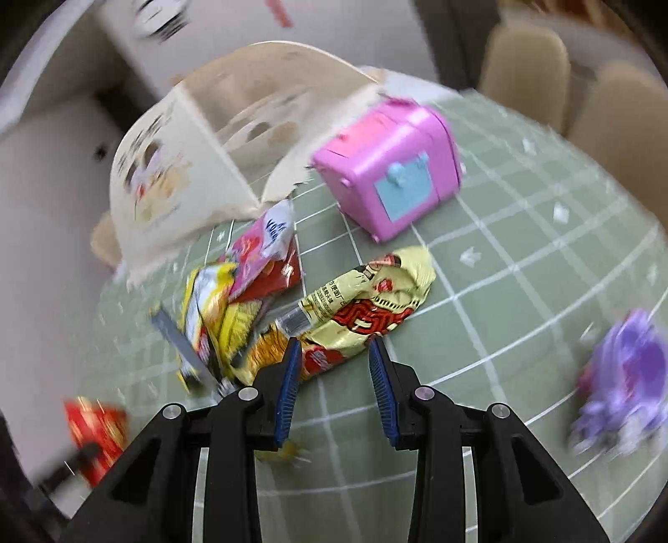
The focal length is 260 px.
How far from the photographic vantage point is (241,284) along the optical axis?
182 mm

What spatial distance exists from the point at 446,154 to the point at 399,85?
422 mm

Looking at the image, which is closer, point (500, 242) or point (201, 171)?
point (500, 242)

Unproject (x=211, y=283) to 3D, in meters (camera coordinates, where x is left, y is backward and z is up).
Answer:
(0.097, -0.186, -0.001)

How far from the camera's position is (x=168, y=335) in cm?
15.8

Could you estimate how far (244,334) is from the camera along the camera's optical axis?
185 millimetres

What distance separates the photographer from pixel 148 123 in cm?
28.1

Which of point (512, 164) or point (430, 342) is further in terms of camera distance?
point (512, 164)

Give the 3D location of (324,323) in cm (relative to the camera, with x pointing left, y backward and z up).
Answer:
(0.6, -15.6, -2.6)

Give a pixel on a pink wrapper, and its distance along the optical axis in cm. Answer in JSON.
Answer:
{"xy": [263, 247], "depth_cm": 18.7}

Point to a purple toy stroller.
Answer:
[626, 376]

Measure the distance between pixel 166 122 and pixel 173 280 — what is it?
24.0cm

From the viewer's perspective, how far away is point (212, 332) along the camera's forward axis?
170 millimetres

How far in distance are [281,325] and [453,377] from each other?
0.109 metres

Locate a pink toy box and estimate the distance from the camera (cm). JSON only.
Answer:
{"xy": [393, 167], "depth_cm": 14.8}

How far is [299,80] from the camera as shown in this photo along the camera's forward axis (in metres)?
0.421

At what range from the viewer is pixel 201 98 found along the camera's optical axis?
446 millimetres

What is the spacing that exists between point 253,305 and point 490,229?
189 millimetres

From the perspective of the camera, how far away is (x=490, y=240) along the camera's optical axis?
16.2 cm

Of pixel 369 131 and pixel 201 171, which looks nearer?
pixel 369 131
